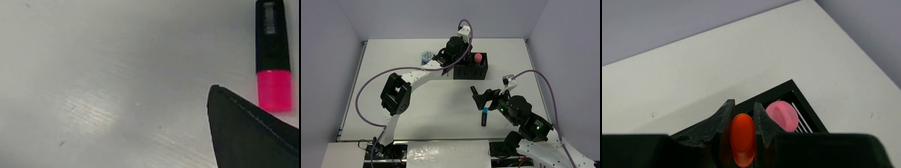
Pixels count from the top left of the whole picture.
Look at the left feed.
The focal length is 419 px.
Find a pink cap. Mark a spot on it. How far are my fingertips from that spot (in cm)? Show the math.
Where the fingertips would meet: at (86, 96), depth ~ 14.9 cm
Pink cap: at (275, 91), depth ~ 33.7 cm
Ahead = object depth - fingertip depth = 33.7 - 14.9 = 18.8 cm
Right of the fingertips ~ 14.5 cm
Down from the fingertips ~ 2.1 cm
Total distance = sqrt(ahead**2 + right**2 + down**2) = sqrt(18.8**2 + 14.5**2 + 2.1**2) = 23.8 cm
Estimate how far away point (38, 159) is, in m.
0.414
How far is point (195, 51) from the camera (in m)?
0.395
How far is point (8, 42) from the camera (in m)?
0.492
